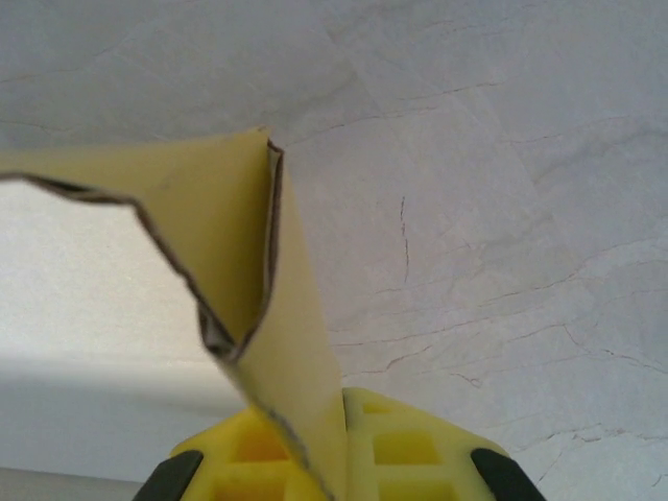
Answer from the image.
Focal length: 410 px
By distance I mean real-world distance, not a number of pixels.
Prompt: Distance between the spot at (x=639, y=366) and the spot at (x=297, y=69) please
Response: 27.4 centimeters

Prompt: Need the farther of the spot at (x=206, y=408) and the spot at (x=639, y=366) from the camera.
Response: The spot at (x=639, y=366)

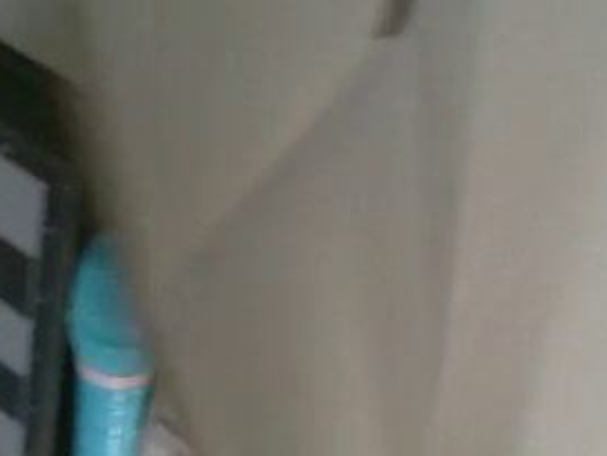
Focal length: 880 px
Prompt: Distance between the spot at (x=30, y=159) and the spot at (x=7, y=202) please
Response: 2.9 centimeters

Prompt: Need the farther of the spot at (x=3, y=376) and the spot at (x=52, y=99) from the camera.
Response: The spot at (x=3, y=376)

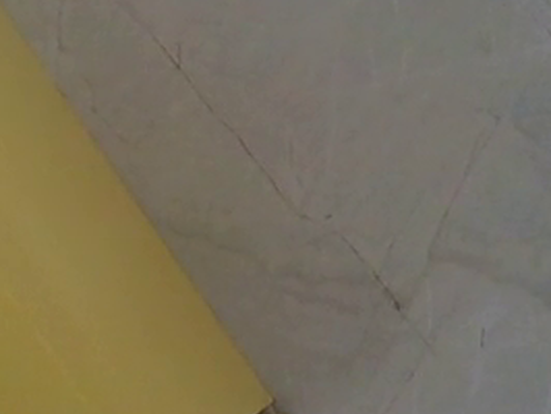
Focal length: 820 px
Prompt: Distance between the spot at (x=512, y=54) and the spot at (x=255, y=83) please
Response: 7.1 centimeters

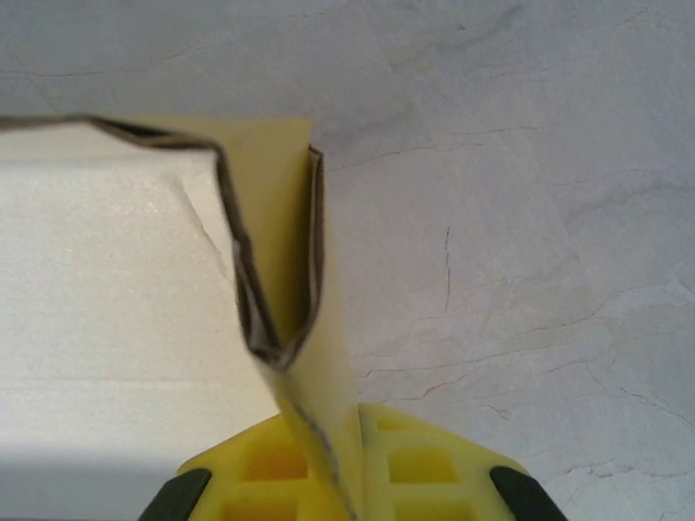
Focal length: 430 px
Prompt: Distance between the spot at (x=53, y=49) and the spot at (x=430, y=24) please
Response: 17.8 centimeters

